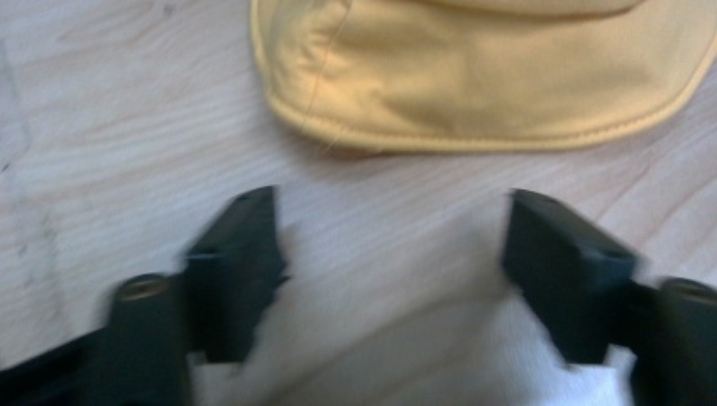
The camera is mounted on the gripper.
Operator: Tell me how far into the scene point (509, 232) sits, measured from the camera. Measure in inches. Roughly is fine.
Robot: I'd estimate 3 in.
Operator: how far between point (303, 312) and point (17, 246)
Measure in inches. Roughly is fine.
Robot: They're about 3 in apart.
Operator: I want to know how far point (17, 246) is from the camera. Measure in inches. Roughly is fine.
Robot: 4 in, roughly.
